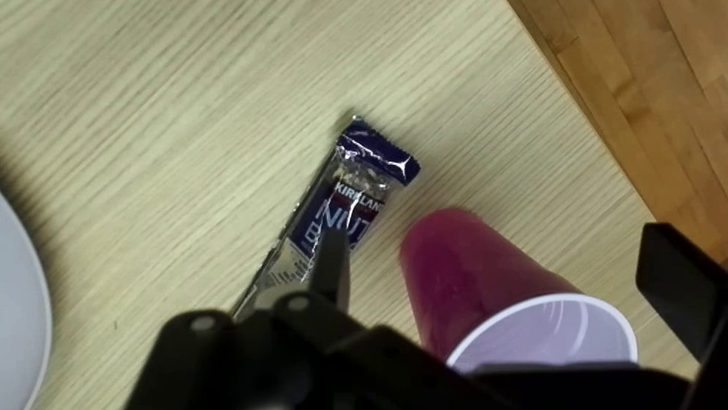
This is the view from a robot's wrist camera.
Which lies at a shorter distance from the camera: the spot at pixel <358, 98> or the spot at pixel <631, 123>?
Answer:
The spot at pixel <358, 98>.
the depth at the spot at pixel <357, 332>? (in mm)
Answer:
103 millimeters.
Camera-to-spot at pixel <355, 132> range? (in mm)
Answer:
281 millimeters.
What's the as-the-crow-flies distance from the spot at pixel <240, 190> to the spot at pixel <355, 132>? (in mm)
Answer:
68 millimeters.
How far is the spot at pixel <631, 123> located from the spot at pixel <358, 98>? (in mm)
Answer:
1168 millimeters.
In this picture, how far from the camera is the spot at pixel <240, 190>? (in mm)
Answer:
290 millimeters.
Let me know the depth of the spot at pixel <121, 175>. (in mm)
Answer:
275 millimeters.
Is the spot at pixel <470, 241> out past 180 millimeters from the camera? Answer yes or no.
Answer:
Yes.
